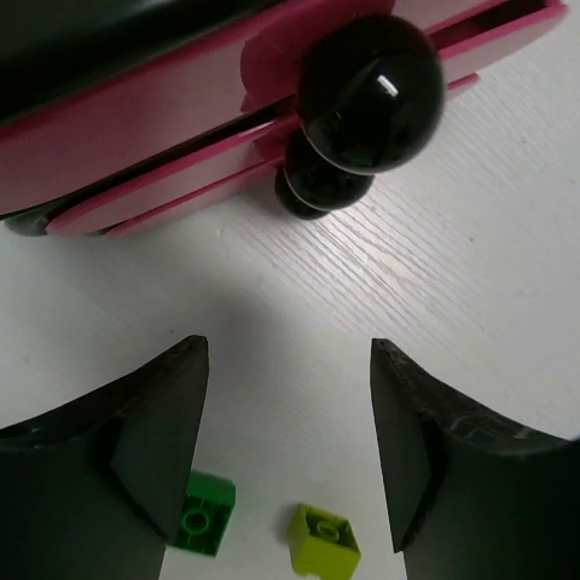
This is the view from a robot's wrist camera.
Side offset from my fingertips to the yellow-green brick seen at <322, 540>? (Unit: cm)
1.5 centimeters right.
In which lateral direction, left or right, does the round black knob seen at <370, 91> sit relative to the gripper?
Right.
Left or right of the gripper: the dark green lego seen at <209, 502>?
Left.
